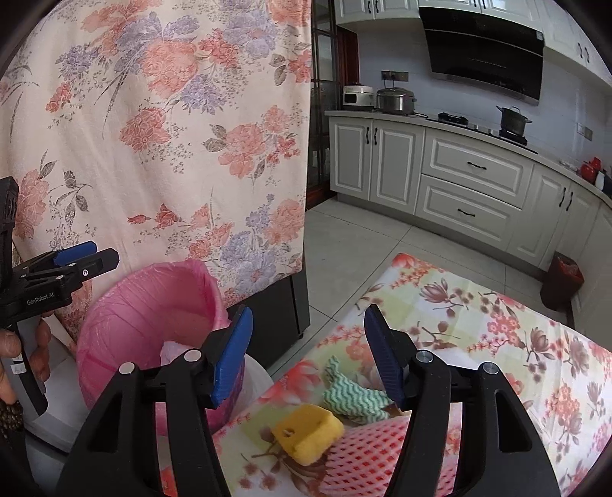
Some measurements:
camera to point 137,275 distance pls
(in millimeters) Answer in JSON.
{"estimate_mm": 303}

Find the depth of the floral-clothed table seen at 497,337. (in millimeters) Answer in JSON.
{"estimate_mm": 247}

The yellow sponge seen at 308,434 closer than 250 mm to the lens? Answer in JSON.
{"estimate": true}

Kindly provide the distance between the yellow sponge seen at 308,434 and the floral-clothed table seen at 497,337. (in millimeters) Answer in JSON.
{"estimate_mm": 298}

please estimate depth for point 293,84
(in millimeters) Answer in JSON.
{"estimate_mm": 429}

